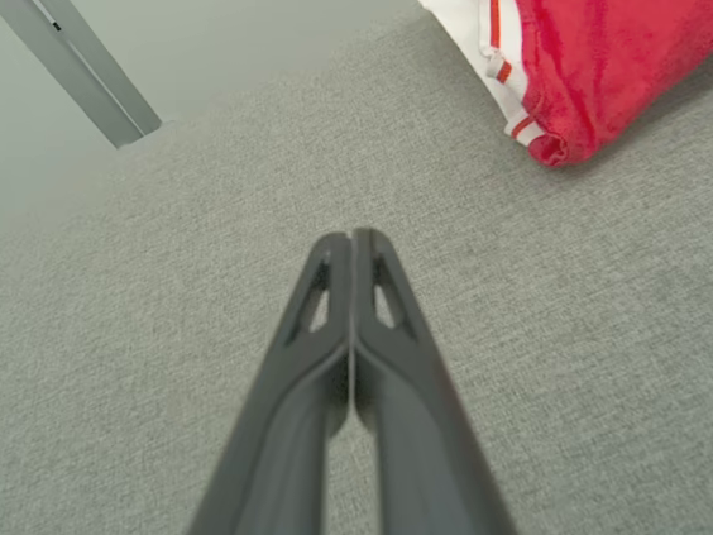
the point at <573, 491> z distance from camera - 6.6 in
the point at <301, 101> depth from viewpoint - 14.1 in
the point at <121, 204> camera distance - 14.8 in
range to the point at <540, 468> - 6.8 in
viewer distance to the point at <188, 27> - 27.8 in
